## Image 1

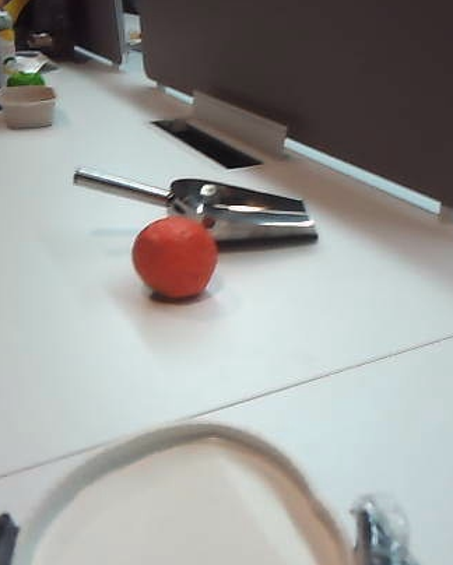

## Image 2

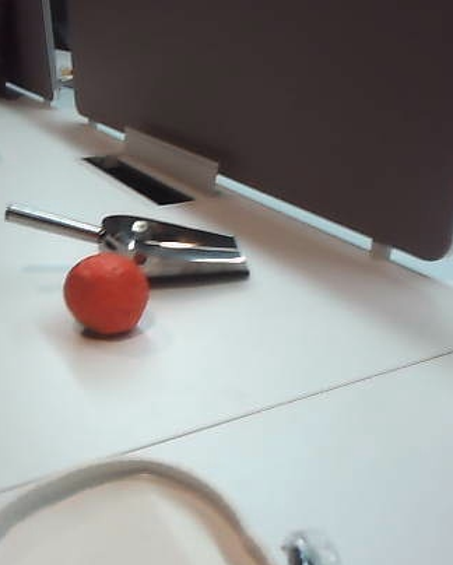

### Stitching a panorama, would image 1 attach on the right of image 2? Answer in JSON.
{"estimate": "no"}

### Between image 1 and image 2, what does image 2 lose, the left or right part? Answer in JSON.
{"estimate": "left"}

